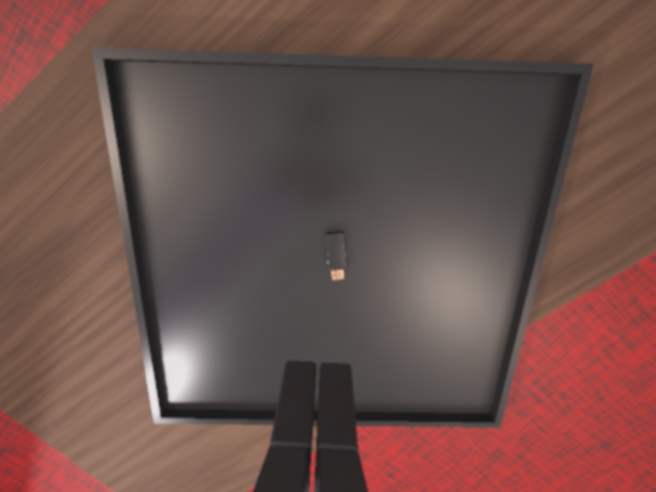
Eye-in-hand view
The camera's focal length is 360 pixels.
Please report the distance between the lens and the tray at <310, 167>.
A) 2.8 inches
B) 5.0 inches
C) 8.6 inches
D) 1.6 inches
C

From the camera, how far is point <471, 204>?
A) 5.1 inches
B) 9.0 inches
B

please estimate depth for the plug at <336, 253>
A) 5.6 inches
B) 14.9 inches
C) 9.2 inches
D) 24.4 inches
C

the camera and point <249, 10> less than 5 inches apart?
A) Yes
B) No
B

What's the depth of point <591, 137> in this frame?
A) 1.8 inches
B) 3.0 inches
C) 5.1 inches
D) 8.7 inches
D

